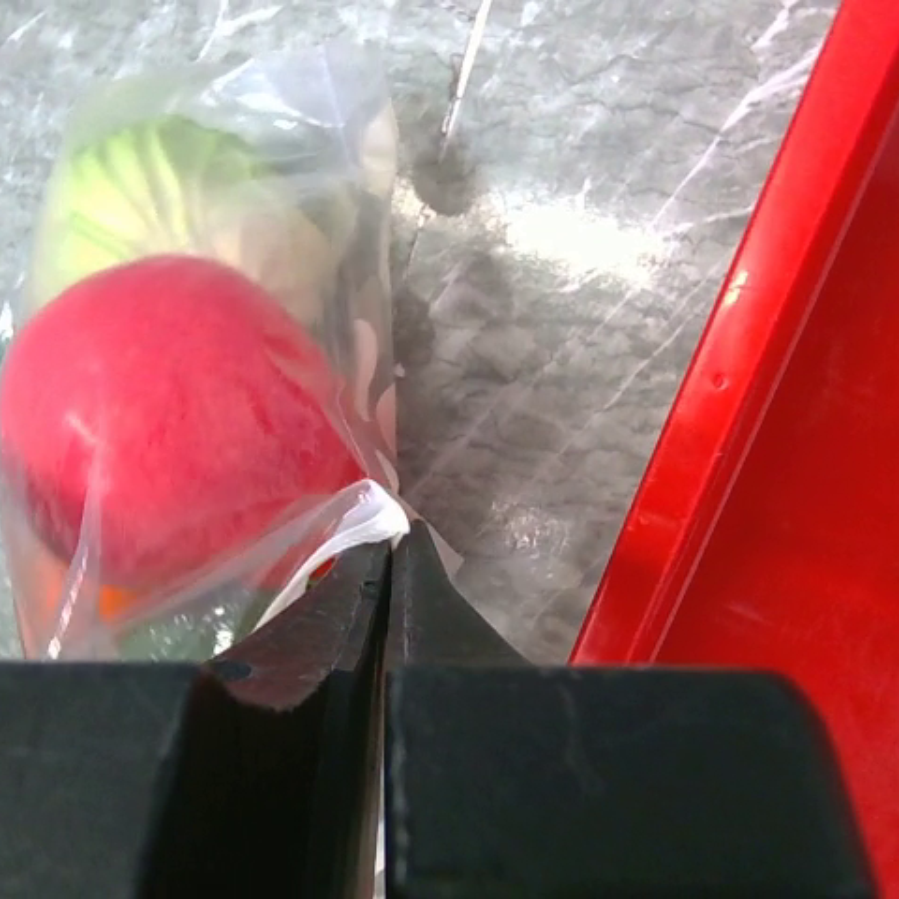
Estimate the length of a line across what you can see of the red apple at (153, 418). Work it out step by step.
Real size ≈ 8.1 cm
Edges: (17, 500), (302, 330)
Size in the image = √((302 − 17)² + (500 − 330)²) = 332 px
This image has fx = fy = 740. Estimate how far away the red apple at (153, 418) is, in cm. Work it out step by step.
Distance from the camera = focal length × real size ÷ size in the image = 740 × 8.1 ÷ 332 = 18.1 cm
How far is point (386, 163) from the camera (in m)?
0.265
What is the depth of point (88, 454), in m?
0.164
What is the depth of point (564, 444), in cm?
25.4
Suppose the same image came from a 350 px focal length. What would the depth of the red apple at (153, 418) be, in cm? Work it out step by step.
Distance from the camera = focal length × real size ÷ size in the image = 350 × 8.1 ÷ 332 = 8.5 cm
